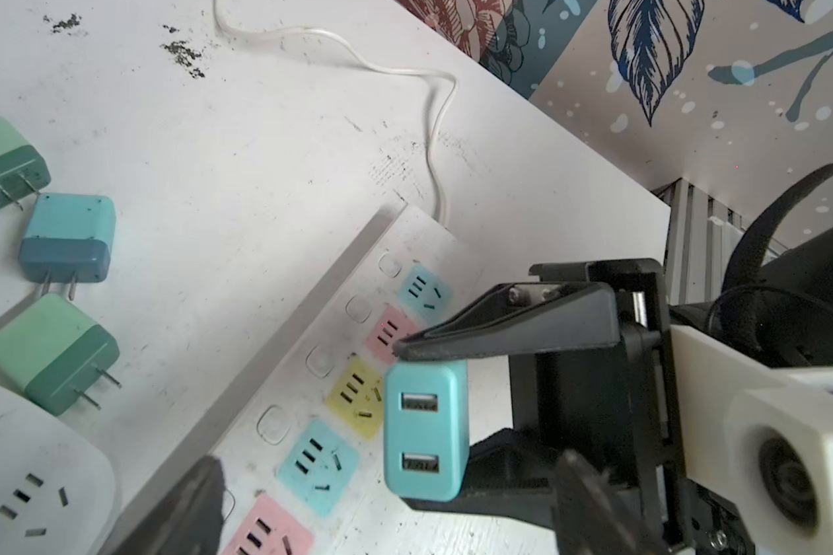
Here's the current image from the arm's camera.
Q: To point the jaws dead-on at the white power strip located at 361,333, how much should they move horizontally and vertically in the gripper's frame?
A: Left: 0.5 in, then down: 3.9 in.
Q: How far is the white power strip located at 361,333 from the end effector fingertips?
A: Roughly 7.5 in.
